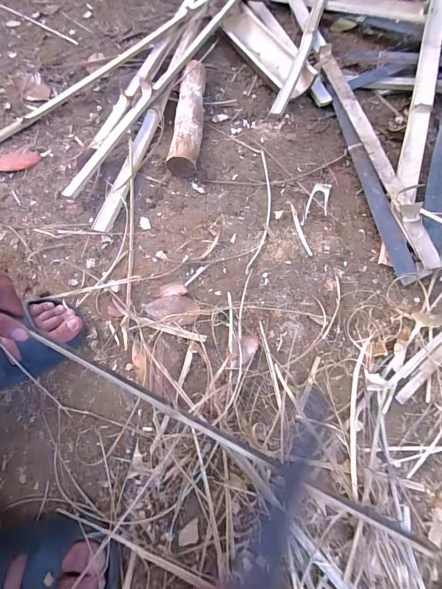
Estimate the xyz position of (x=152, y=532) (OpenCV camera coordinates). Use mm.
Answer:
(-91, 304, 442)

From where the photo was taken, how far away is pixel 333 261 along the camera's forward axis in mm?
595

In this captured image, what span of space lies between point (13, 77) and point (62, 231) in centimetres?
50.6

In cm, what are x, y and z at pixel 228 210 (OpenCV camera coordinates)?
(1.3, -17.1, 62.6)

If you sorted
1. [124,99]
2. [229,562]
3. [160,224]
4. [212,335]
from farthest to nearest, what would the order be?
[124,99] → [160,224] → [212,335] → [229,562]

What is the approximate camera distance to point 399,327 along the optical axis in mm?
549

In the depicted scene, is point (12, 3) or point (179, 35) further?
point (12, 3)

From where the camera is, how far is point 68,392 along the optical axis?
493 mm

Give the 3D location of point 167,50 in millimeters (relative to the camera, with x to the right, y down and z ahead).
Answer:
(-138, -633, 754)

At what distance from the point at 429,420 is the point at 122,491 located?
0.446m

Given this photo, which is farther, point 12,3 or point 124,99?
point 12,3

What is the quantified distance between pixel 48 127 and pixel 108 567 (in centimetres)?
79.6

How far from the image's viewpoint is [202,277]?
1.888 feet

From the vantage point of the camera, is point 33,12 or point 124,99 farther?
point 33,12

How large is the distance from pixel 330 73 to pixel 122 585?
989mm

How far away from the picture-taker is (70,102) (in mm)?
713

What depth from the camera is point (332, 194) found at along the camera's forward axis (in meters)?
0.649

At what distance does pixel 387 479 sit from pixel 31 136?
0.909m

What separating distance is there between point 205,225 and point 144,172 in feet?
0.624

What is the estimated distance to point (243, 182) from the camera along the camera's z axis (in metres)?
0.650

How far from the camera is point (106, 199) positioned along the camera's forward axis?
60.7 cm

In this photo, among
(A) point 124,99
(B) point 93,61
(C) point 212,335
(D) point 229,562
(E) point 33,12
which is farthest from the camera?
(E) point 33,12

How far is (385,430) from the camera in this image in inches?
19.65
